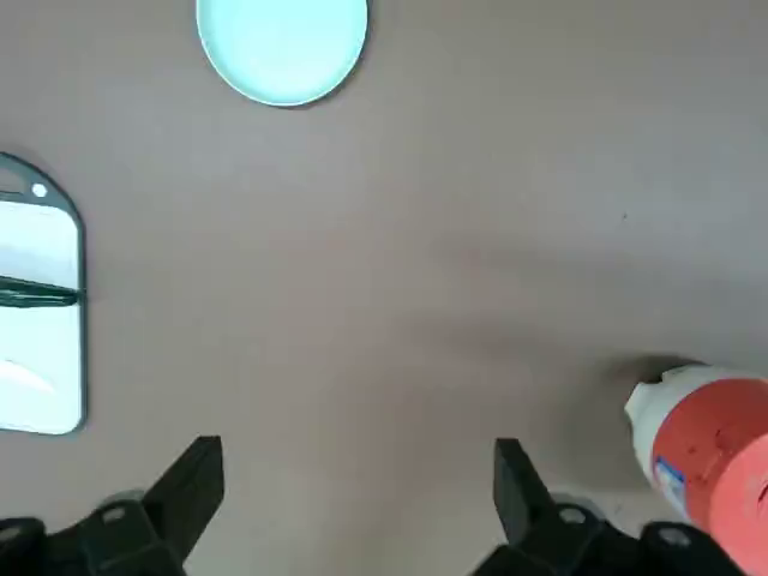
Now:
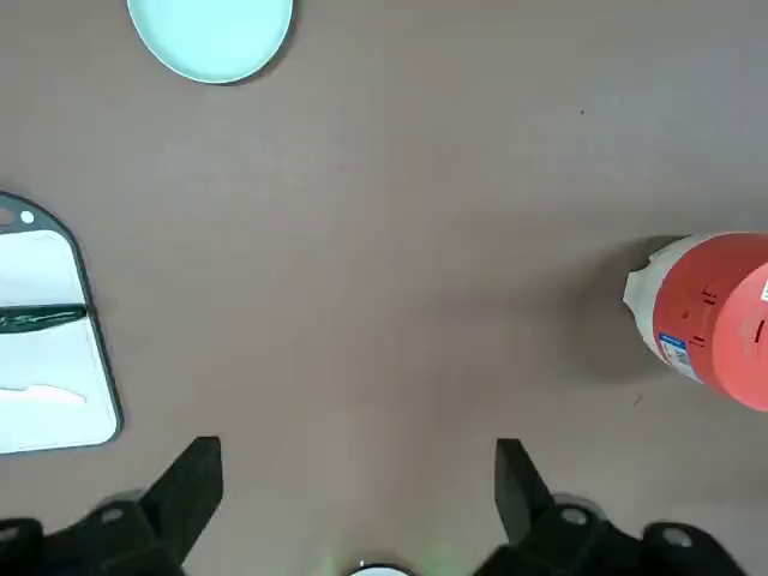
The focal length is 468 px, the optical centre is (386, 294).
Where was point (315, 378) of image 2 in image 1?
[296, 417]
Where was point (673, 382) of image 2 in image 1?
[657, 500]
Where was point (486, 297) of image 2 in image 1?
[489, 375]
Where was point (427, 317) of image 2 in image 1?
[425, 382]
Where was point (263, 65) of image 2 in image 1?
[323, 94]
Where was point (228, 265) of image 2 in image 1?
[235, 285]
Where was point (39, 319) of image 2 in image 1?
[25, 297]
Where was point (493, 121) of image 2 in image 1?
[537, 204]
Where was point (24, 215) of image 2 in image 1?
[37, 187]
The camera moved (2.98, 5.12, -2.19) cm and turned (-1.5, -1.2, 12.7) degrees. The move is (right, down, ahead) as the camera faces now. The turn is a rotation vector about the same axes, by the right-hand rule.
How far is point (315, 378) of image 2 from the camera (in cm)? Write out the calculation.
In image 1: (296, 417)
Lens distortion: small
Corrected for the turn = (296, 417) rotated by (1.5, 1.2, -12.7) degrees = (334, 419)
Parallax in y = 419 - 378 = 41 px
Pixels from centre = 419 - 294 = 125 px
Depth = (focal length * move down - pixels from centre * move ahead) / parallax = (468 * 5.12 - 125 * (-2.19)) / 41 = (2396.16 - (-273.75)) / 41 = 2669.91 / 41 = 65.1 cm
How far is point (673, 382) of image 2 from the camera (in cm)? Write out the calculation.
In image 1: (657, 500)
Lens distortion: small
Corrected for the turn = (657, 500) rotated by (1.5, 1.2, -12.7) degrees = (705, 423)
Parallax in y = 423 - 382 = 41 px
Pixels from centre = 423 - 294 = 129 px
Depth = (focal length * move down - pixels from centre * move ahead) / parallax = (468 * 5.12 - 129 * (-2.19)) / 41 = (2396.16 - (-282.51)) / 41 = 2678.67 / 41 = 65.3 cm
